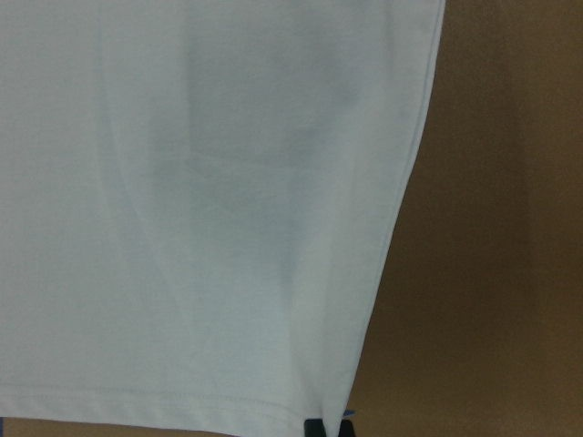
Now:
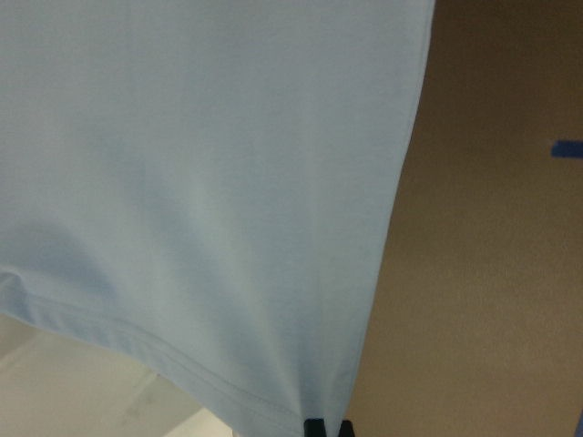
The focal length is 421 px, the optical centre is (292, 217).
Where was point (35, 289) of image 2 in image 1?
out of view
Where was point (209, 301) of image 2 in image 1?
out of view
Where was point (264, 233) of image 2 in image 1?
out of view
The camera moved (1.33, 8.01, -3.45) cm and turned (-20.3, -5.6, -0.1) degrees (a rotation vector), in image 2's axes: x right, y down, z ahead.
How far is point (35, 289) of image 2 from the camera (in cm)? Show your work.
In image 1: out of view, so can't triangulate
Depth ≈ 27.0 cm
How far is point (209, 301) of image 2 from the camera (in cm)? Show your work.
In image 1: out of view, so can't triangulate
Depth ≈ 24.1 cm
